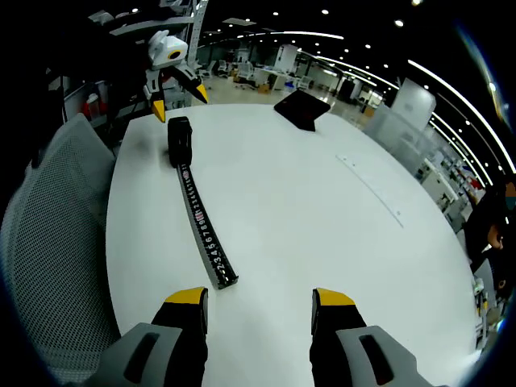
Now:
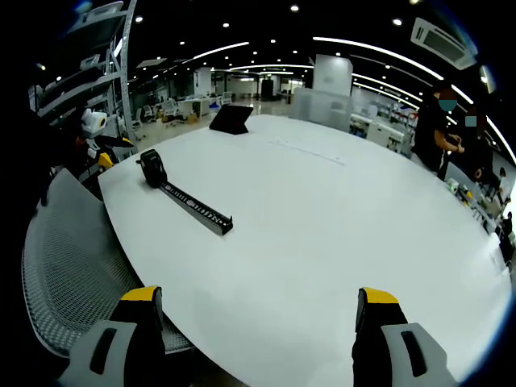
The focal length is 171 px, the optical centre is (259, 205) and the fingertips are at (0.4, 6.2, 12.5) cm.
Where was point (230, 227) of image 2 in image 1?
[232, 283]
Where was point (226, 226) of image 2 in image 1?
[227, 281]
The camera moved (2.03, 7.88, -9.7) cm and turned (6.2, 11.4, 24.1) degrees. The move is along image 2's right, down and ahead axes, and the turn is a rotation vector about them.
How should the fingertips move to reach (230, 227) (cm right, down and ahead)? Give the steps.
In image 1: (232, 283)
Lens distortion: small
Corrected for the turn = (232, 283) rotated by (-6.2, -11.4, -24.1) degrees = (236, 321)
Disparity in y = 321 - 227 = 94 px
Pixels from centre = 321 - 205 = 116 px
Depth = (focal length * move down - pixels from centre * move ahead) / disparity = (171 * 7.88 - 116 * (-9.7)) / 94 = (1347.48 - (-1125.2)) / 94 = 2472.68 / 94 = 26.3 cm
Right of the camera ~ -4.6 cm
Down from the camera ~ 3.5 cm
From the fingertips = (right, down, depth) - fingertips = (-4.6, 3.5, 26.3) - (0.4, 6.2, 12.5) = (-5.0, -2.7, 13.8) cm
Between the fingers? no
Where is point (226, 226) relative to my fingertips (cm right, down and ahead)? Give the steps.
In image 1: (227, 281)
Lens distortion: small
Corrected for the turn = (227, 281) rotated by (-6.2, -11.4, -24.1) degrees = (230, 322)
Disparity in y = 322 - 226 = 96 px
Pixels from centre = 322 - 205 = 117 px
Depth = (focal length * move down - pixels from centre * move ahead) / disparity = (171 * 7.88 - 117 * (-9.7)) / 96 = (1347.48 - (-1134.9)) / 96 = 2482.38 / 96 = 25.9 cm
Right of the camera ~ -5.1 cm
Down from the camera ~ 3.3 cm
From the fingertips = (right, down, depth) - fingertips = (-5.1, 3.3, 25.9) - (0.4, 6.2, 12.5) = (-5.5, -2.9, 13.4) cm
Between the fingers? no
